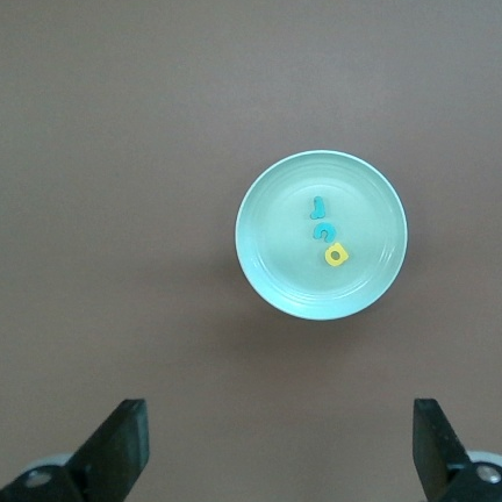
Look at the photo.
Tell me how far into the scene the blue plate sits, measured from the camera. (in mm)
Approximately 532 millimetres.
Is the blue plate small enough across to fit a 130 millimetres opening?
no
